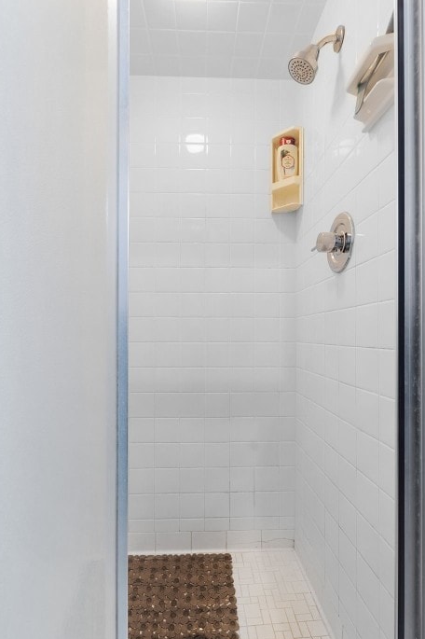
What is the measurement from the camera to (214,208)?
2023 mm

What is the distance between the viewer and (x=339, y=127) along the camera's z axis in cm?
141

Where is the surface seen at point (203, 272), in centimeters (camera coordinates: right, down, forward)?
(-4, -23, 202)

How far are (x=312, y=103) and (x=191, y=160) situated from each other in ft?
2.00

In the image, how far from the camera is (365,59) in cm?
104

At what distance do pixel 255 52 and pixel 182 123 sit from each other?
45 centimetres

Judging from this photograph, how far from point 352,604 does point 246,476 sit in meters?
0.81

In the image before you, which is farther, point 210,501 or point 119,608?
point 210,501

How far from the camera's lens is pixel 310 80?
1.47 m

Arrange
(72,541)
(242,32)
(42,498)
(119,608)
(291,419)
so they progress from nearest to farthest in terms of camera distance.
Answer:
(42,498) → (72,541) → (119,608) → (242,32) → (291,419)

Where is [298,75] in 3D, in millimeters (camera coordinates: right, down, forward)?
(303, -859, 1463)

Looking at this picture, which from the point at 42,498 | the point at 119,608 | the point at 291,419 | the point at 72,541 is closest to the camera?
the point at 42,498

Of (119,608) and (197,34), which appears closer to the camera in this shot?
(119,608)

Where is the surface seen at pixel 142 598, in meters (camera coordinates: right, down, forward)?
(-0.27, 1.05, 1.56)

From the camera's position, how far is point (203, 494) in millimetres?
1991

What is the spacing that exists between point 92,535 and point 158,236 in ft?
5.31

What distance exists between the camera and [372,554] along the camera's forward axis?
1108mm

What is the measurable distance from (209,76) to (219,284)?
3.29 feet

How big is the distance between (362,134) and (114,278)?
3.05 feet

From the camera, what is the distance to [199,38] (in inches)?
69.0

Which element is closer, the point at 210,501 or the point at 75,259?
the point at 75,259

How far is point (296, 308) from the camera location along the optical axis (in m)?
2.01

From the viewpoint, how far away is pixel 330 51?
60.0 inches
